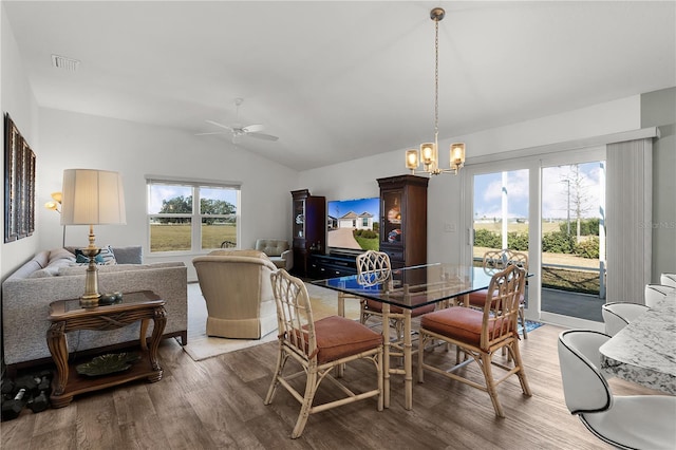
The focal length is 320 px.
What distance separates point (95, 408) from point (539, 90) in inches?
183

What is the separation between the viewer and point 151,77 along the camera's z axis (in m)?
4.01

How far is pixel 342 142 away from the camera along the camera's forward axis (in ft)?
18.5

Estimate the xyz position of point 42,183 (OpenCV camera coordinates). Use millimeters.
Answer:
(-4542, -642, 4996)

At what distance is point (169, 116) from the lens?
5.44m

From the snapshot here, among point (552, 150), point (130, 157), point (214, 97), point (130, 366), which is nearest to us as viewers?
point (130, 366)

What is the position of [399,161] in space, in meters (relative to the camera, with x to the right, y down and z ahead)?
(1.04, -1.08, 5.47)

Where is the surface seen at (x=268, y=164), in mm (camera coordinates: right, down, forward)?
(-1555, -1365, 7301)

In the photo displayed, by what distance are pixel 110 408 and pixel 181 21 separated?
3.12 m

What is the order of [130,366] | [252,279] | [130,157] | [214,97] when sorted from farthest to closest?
[130,157] → [214,97] → [252,279] → [130,366]

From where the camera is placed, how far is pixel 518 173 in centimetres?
416

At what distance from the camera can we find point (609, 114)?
3354mm

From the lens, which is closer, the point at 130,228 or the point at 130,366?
the point at 130,366

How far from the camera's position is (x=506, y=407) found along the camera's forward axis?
210cm

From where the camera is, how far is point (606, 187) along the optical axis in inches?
133

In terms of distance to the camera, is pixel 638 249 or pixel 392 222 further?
pixel 392 222

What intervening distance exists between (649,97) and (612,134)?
42 centimetres

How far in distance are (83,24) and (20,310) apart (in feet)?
8.28

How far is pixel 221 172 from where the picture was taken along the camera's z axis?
6.67 m

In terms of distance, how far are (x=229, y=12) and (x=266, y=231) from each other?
5003mm

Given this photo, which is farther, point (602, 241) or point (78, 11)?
point (602, 241)

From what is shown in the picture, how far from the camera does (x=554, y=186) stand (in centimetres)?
387

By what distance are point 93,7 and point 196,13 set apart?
33.9 inches
